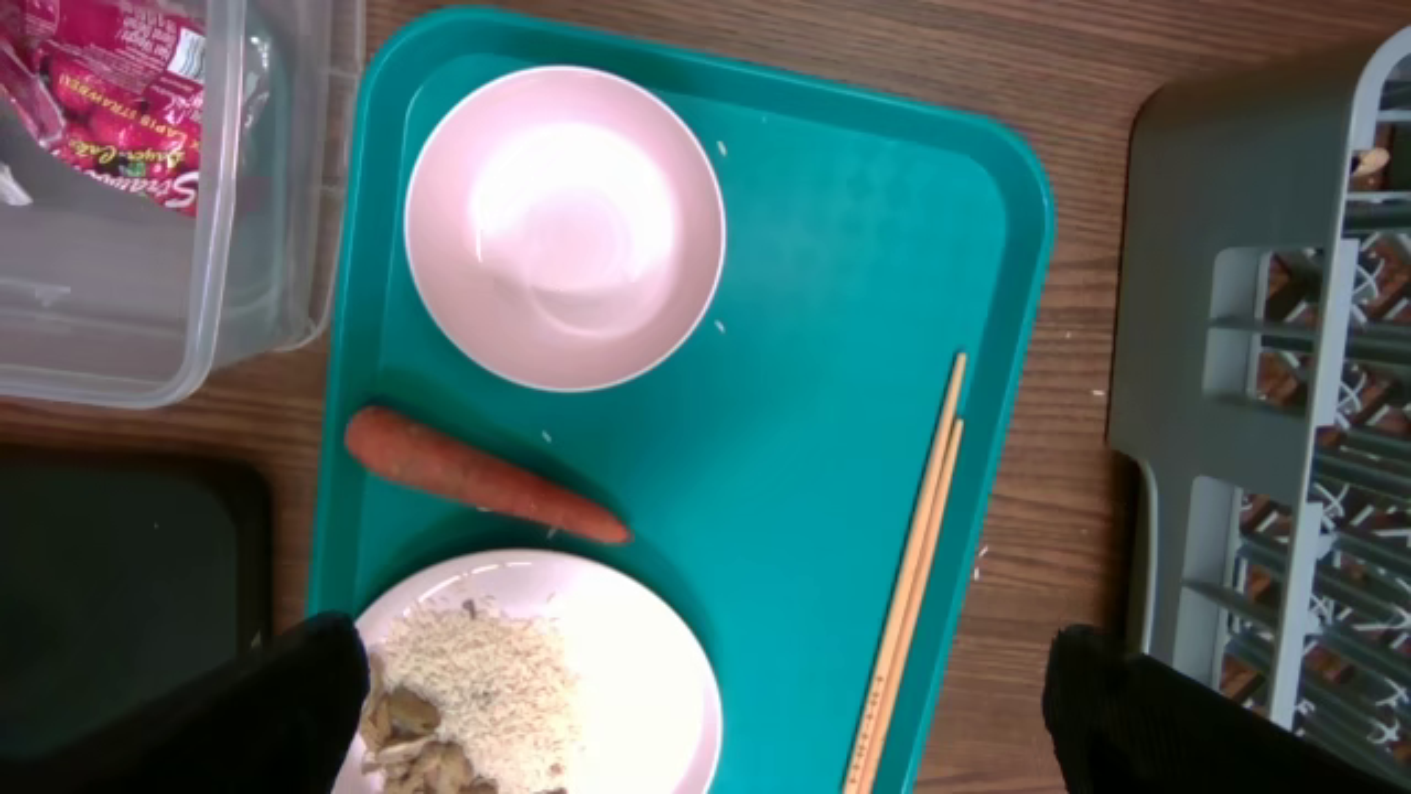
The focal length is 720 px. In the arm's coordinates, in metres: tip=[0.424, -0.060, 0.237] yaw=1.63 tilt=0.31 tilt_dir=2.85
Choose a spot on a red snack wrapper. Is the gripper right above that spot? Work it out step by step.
Red snack wrapper: at (100, 56)
Spot straight below the gripper: (647, 387)
Offset right in the picture ≈ -0.207 m
Offset up in the picture ≈ 0.129 m
Picture right, in the arm's axes = (cos(yaw), sin(yaw)) = (cos(1.63), sin(1.63)) = (-0.059, 0.998)
Picture up, in the arm's axes = (-sin(yaw), cos(yaw)) = (-0.998, -0.059)
Move = offset right × picture right + offset up × picture up = -0.207 × (-0.059, 0.998) + 0.129 × (-0.998, -0.059) = (-0.117, -0.214) m
Goal = tip + move = (0.424, -0.060) + (-0.117, -0.214) = (0.307, -0.274) m
Distance to move = √((-0.117)² + (-0.214)²) = 0.244 m
Lined up (within 0.02 m)? 0.244 ≥ 0.02, so no
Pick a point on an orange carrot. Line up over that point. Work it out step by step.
Orange carrot: at (413, 455)
Spot straight below the gripper: (647, 387)
Offset right in the picture ≈ -0.098 m
Offset up in the picture ≈ -0.025 m
Picture right, in the arm's axes = (cos(yaw), sin(yaw)) = (cos(1.63), sin(1.63)) = (-0.059, 0.998)
Picture up, in the arm's axes = (-sin(yaw), cos(yaw)) = (-0.998, -0.059)
Move = offset right × picture right + offset up × picture up = -0.098 × (-0.059, 0.998) + (-0.025) × (-0.998, -0.059) = (0.031, -0.096) m
Goal = tip + move = (0.424, -0.060) + (0.031, -0.096) = (0.455, -0.156) m
Distance to move = √(0.031² + (-0.096)²) = 0.101 m
Lined up to begin with (within 0.02 m)? 0.101 ≥ 0.02, so no
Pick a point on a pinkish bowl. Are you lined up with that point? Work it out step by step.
Pinkish bowl: at (565, 208)
Spot straight below the gripper: (647, 387)
Offset right in the picture ≈ -0.035 m
Offset up in the picture ≈ 0.079 m
Picture right, in the arm's axes = (cos(yaw), sin(yaw)) = (cos(1.63), sin(1.63)) = (-0.059, 0.998)
Picture up, in the arm's axes = (-sin(yaw), cos(yaw)) = (-0.998, -0.059)
Move = offset right × picture right + offset up × picture up = -0.035 × (-0.059, 0.998) + 0.079 × (-0.998, -0.059) = (-0.077, -0.040) m
Goal = tip + move = (0.424, -0.060) + (-0.077, -0.040) = (0.347, -0.100) m
Distance to move = √((-0.077)² + (-0.040)²) = 0.087 m
Lined up (within 0.02 m)? 0.087 ≥ 0.02, so no
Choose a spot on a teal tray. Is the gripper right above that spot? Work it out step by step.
Teal tray: at (752, 453)
Spot straight below the gripper: (647, 387)
Offset right in the picture ≈ 0.050 m
Offset up in the picture ≈ -0.032 m
Picture right, in the arm's axes = (cos(yaw), sin(yaw)) = (cos(1.63), sin(1.63)) = (-0.059, 0.998)
Picture up, in the arm's axes = (-sin(yaw), cos(yaw)) = (-0.998, -0.059)
Move = offset right × picture right + offset up × picture up = 0.050 × (-0.059, 0.998) + (-0.032) × (-0.998, -0.059) = (0.029, 0.052) m
Goal = tip + move = (0.424, -0.060) + (0.029, 0.052) = (0.453, -0.008) m
Distance to move = √(0.029² + 0.052²) = 0.060 m
Lined up (within 0.02 m)? 0.060 ≥ 0.02, so no
